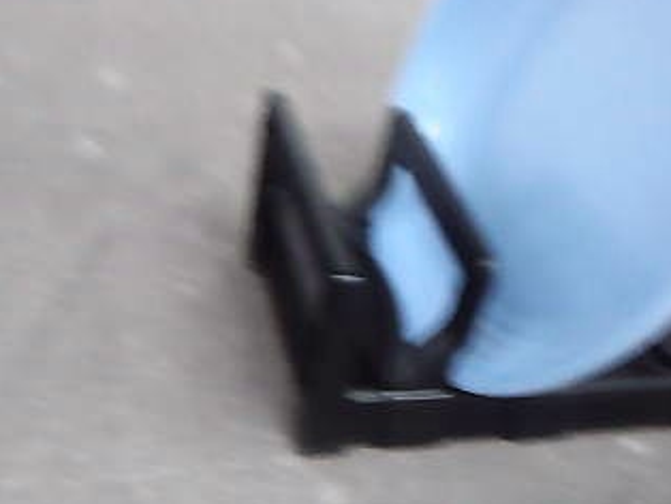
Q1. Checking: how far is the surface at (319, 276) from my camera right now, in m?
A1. The distance between the lens and the surface at (319, 276) is 0.317 m.

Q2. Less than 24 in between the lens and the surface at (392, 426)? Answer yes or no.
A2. Yes

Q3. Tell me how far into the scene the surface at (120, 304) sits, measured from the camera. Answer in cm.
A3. Looking through the camera, the surface at (120, 304) is about 39.0 cm away.

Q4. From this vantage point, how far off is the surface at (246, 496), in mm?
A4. The surface at (246, 496) sits 320 mm from the camera.

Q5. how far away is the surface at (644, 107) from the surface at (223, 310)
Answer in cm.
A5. The segment joining the surface at (223, 310) and the surface at (644, 107) has a length of 17.7 cm.

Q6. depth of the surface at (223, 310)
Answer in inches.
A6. The surface at (223, 310) sits 15.6 in from the camera.

